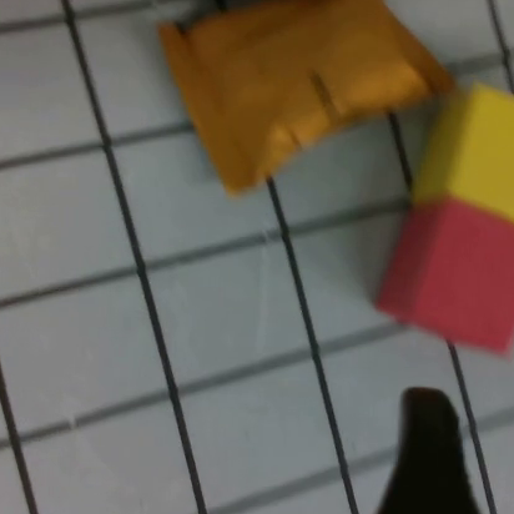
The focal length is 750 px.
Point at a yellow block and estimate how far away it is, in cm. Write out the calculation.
Pixel: (494, 154)
Endpoints: (482, 207), (510, 95)
Size in the image = sqrt((510 - 482)**2 + (207 - 95)**2) = 115 px
Real size ~ 3.8 cm
Depth = focal length * real size / size in the image = 750 * 3.8 / 115 = 24.8 cm
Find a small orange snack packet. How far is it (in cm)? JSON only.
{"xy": [295, 74], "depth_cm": 24.7}
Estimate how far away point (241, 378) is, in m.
0.252
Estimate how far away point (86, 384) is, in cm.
24.0
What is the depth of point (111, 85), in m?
0.248
